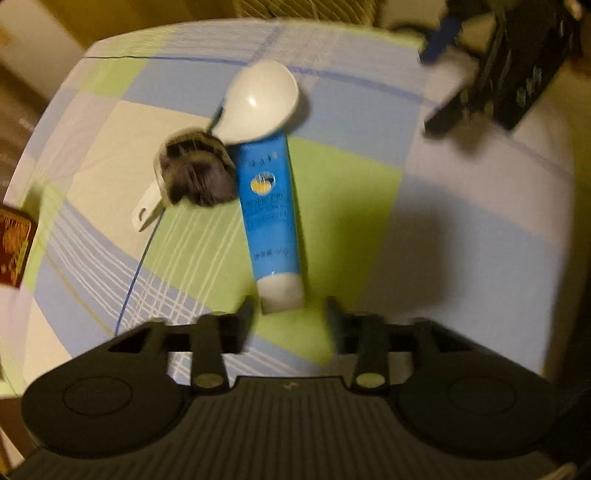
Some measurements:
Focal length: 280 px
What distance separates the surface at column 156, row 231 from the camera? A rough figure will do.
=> 21 centimetres
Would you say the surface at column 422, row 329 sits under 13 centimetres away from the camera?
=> yes
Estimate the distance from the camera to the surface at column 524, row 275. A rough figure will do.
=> 14 centimetres
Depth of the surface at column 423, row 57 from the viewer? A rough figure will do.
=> 19 centimetres
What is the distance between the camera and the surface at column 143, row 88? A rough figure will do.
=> 27 centimetres
